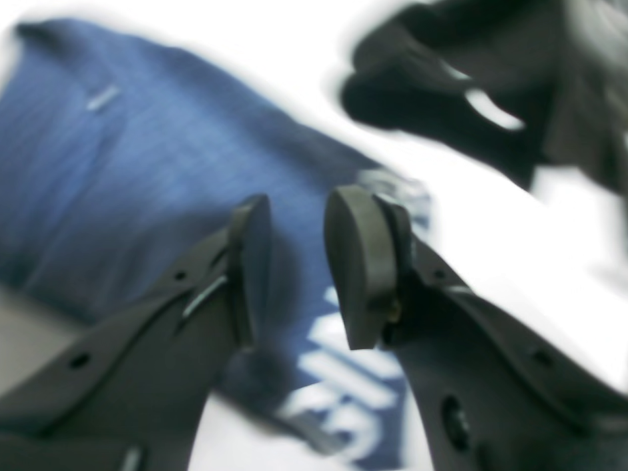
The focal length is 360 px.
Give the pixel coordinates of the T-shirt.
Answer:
(115, 161)

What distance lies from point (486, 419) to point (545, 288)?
0.286 meters

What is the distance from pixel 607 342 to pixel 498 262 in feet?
0.420

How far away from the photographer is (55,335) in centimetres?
15.9

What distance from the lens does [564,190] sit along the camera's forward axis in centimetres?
36.4

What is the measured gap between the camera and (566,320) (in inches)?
11.57

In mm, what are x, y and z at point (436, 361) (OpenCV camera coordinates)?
(27, 27, 78)

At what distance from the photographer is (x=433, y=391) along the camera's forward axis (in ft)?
0.262

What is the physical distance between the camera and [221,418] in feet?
0.550

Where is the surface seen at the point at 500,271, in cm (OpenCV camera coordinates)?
(14.6, 2.8, 28.2)

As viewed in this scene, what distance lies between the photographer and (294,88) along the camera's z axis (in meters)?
0.270

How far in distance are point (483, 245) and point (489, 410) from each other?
0.809 ft

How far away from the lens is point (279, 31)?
0.946ft

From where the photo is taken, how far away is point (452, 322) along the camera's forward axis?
2.86 inches
